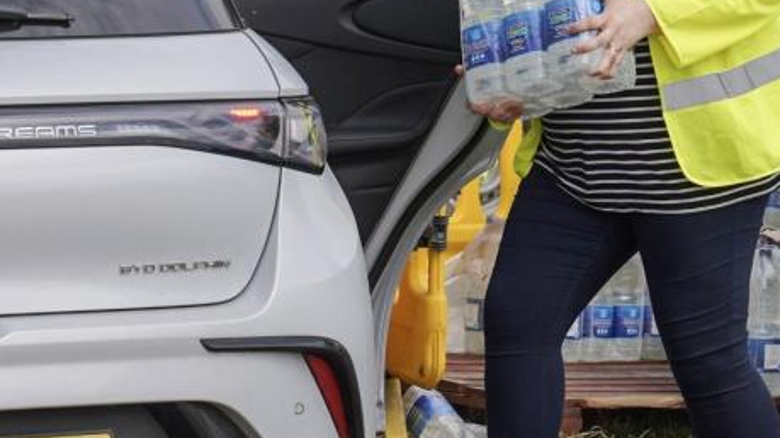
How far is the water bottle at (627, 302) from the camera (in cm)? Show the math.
Edge pixels: (630, 260), (630, 360)
True span: about 27.3 cm
Span in the image = 360 - 260 = 100 px
Focal length: about 2800 px
Depth = focal length * true span / span in the image = 2800 * 27.3 / 100 = 764.4 cm
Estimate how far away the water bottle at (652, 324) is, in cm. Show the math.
Edge pixels: (645, 294), (661, 361)
True span: about 18.9 cm
Span in the image = sqrt((661 - 645)^2 + (361 - 294)^2) = 69 px
Depth = focal length * true span / span in the image = 2800 * 18.9 / 69 = 767.0 cm
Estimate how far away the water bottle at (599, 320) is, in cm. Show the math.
Edge pixels: (612, 279), (608, 360)
True span: about 21.9 cm
Span in the image = sqrt((612 - 608)^2 + (360 - 279)^2) = 81 px
Depth = focal length * true span / span in the image = 2800 * 21.9 / 81 = 757.0 cm
